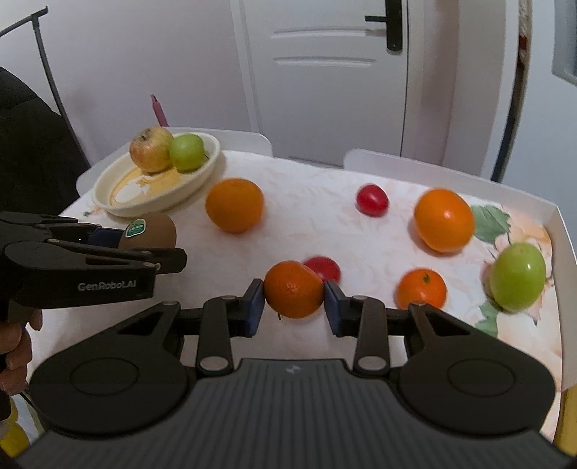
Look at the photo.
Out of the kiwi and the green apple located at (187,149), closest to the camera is the kiwi.
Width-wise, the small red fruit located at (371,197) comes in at 3 centimetres.
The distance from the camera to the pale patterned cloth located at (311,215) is 27 centimetres.
